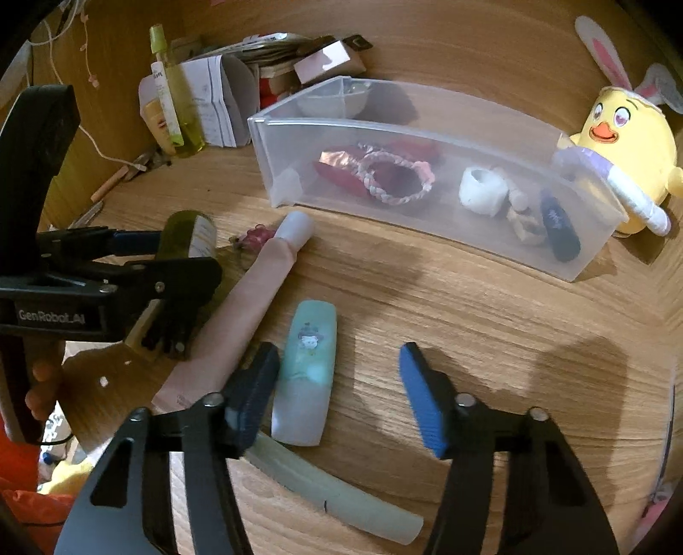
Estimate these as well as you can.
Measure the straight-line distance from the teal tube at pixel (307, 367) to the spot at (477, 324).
9.6 cm
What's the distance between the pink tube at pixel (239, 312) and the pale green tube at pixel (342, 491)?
9.9 cm
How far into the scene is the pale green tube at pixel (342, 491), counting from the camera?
7.8 cm
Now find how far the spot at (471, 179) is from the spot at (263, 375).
14.4 cm
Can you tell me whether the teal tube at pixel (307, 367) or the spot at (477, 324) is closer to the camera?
the teal tube at pixel (307, 367)
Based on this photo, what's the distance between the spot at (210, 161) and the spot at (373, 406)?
32.6 cm
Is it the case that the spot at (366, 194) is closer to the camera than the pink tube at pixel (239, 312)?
no
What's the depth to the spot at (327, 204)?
19.2 cm
